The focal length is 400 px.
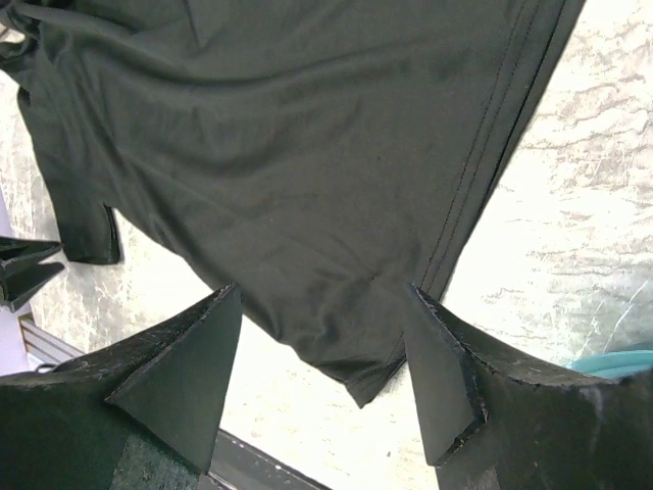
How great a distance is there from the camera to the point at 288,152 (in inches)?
12.16

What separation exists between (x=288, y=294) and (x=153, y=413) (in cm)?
26.5

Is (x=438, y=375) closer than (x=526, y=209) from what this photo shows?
Yes

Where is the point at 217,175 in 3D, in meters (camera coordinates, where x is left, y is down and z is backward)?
(0.104, -0.061, -0.356)

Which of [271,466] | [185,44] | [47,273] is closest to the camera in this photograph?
[185,44]

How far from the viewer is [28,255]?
0.48 m

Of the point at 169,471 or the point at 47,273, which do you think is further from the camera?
the point at 47,273

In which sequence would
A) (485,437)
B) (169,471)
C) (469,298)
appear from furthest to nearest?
1. (469,298)
2. (169,471)
3. (485,437)

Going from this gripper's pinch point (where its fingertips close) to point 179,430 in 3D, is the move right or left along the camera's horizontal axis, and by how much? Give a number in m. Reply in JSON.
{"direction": "left", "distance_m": 0.031}

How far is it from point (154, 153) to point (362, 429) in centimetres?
32.5

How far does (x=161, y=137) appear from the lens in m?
0.39

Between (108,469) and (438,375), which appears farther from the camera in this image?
(438,375)

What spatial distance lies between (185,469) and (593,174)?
0.22m

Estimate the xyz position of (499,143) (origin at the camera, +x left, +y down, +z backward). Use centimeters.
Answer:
(-9.3, -5.7, -22.7)

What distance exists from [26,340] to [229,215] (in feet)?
2.09

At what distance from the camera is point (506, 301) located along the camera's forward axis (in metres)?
0.25

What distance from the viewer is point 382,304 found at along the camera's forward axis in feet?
0.97

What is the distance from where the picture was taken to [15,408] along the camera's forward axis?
4.8 centimetres

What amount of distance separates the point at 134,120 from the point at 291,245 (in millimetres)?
223

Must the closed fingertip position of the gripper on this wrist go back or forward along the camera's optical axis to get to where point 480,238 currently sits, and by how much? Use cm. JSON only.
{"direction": "forward", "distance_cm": 9.6}

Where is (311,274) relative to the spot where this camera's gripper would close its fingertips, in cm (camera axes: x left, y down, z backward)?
(1.3, 0.6, -17.6)

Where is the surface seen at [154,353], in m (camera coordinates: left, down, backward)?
(0.038, 0.023, -0.084)

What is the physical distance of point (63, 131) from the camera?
0.48 meters

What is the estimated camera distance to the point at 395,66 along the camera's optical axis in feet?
0.81

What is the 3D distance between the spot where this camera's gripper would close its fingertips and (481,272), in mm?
140

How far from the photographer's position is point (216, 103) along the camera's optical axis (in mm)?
337

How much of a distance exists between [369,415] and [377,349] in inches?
2.52
